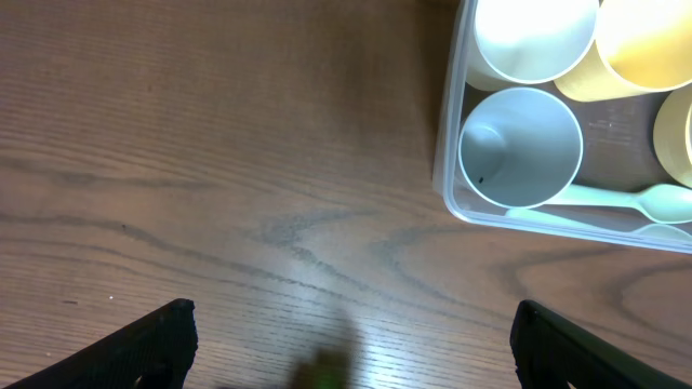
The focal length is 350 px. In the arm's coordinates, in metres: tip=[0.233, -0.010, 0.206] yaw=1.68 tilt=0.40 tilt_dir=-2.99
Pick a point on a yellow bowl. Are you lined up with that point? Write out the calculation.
Yellow bowl: at (674, 119)
Spot straight below the gripper: (350, 219)
Gap right in the picture ≈ 0.251 m
Gap up in the picture ≈ 0.085 m
Picture right, in the arm's axes = (cos(yaw), sin(yaw)) = (cos(1.68), sin(1.68)) = (-0.109, 0.994)
Picture up, in the arm's axes = (-sin(yaw), cos(yaw)) = (-0.994, -0.109)
Move = gap right · picture right + gap up · picture up = 0.251 · (-0.109, 0.994) + 0.085 · (-0.994, -0.109) = (-0.112, 0.240) m
Target = tip + move = (0.233, -0.010) + (-0.112, 0.240) = (0.121, 0.230) m
Distance to move = √((-0.112)² + 0.240²) = 0.265 m
Lined up (within 0.02 m)? 0.265 ≥ 0.02, so no
